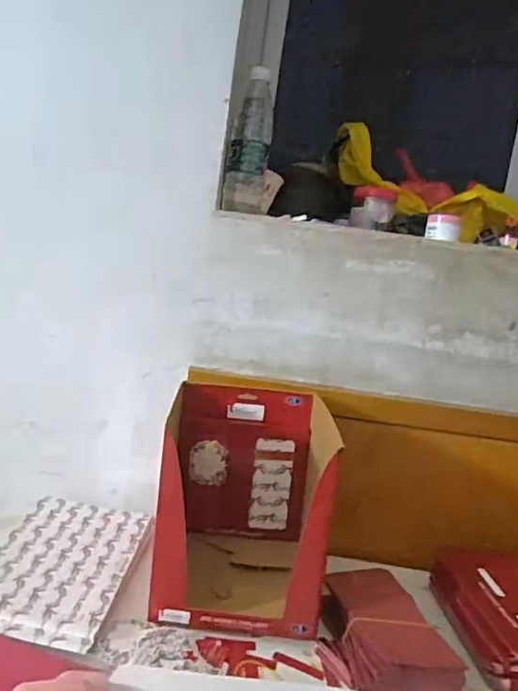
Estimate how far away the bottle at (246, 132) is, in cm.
85.4
